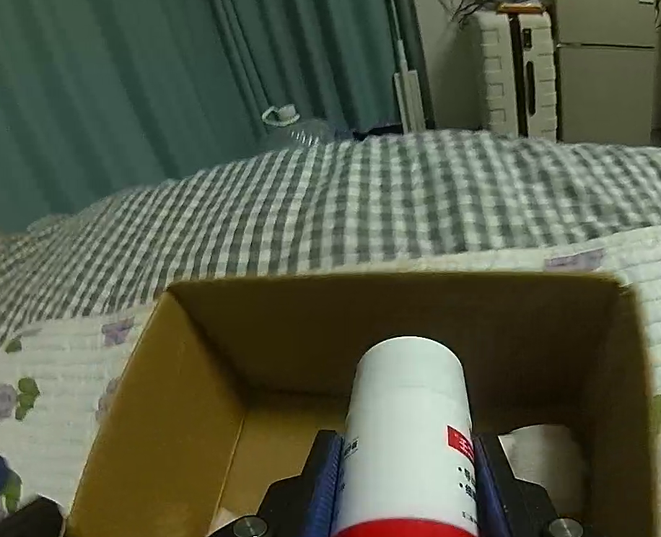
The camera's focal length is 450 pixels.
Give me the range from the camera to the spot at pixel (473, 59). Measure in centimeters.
158.7 centimeters
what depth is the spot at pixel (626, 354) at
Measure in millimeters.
140 millimeters
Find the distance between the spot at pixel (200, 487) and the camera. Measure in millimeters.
228 millimeters
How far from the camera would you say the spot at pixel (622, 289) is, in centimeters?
14.8 centimeters
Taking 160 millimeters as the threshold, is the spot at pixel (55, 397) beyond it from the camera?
yes
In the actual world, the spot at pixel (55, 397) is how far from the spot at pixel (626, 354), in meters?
0.418 meters
